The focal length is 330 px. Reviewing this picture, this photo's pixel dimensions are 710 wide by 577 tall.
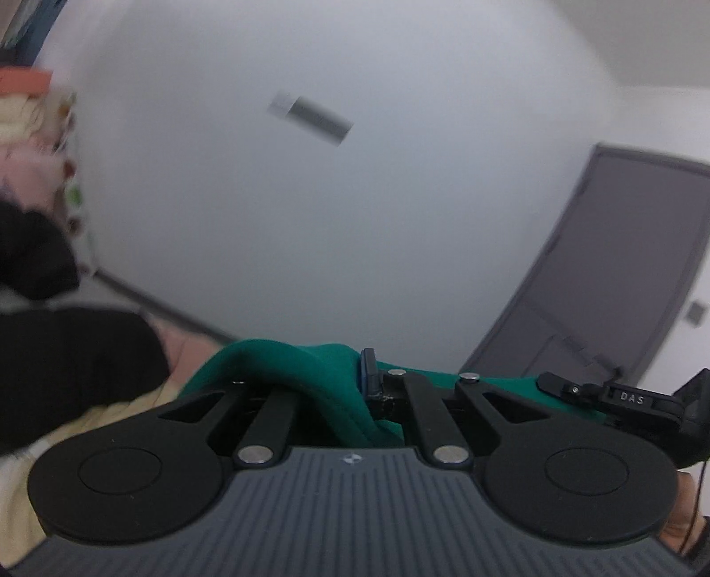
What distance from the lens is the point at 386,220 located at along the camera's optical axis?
153.3 centimetres

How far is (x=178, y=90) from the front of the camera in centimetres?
116.6

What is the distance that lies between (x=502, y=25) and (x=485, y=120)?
0.590m

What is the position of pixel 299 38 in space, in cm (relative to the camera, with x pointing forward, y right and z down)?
(116.2, -24.3, -108.1)

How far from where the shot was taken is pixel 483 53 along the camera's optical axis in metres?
1.271

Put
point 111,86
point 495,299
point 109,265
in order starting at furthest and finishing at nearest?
point 495,299
point 109,265
point 111,86

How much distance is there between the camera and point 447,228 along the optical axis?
1.581 m

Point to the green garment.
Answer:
(311, 377)

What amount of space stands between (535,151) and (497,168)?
10.99 inches

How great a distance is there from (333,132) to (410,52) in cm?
54.6

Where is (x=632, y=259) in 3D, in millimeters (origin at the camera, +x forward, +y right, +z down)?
(1139, 1291, -108)

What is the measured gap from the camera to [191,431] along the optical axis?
6.4 cm

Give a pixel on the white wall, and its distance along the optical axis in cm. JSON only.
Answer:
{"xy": [355, 200], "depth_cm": 148.0}

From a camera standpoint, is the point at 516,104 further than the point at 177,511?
Yes

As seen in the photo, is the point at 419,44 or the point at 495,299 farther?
the point at 495,299

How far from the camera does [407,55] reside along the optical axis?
1250mm

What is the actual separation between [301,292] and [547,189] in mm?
1448

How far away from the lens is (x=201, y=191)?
53.69 inches

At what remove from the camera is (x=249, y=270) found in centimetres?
153.9
